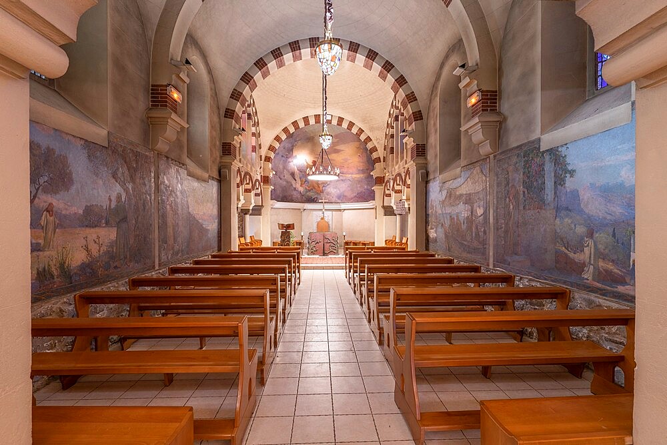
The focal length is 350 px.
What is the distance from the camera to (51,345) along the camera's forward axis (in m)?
3.40

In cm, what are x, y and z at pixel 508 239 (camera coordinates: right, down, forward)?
(277, 27, 545)

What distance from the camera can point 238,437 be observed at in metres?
2.44

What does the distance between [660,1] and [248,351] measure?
321 centimetres

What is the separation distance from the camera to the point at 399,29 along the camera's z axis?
27.7 feet

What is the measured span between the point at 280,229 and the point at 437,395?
50.4ft

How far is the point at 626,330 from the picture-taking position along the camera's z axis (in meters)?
3.05

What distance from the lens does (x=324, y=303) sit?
22.4 feet

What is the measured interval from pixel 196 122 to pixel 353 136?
12594 millimetres

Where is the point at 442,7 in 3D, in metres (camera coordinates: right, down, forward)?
(2.28, -4.50, 7.21)

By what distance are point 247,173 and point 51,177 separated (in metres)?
10.1

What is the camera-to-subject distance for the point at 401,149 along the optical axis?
42.9ft

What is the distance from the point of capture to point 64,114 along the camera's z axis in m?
3.72

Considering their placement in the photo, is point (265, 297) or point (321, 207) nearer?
point (265, 297)

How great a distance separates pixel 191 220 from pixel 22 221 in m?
6.33

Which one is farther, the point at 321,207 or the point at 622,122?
the point at 321,207

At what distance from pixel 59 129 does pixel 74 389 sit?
264cm

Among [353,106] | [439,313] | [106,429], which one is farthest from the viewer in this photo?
[353,106]

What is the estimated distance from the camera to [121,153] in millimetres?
4852

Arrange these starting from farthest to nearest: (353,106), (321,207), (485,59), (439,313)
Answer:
(321,207) → (353,106) → (485,59) → (439,313)

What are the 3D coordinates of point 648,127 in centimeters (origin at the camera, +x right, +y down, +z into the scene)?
(129, -39, 141)

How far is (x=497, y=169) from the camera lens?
19.2ft

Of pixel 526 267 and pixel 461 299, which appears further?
pixel 526 267
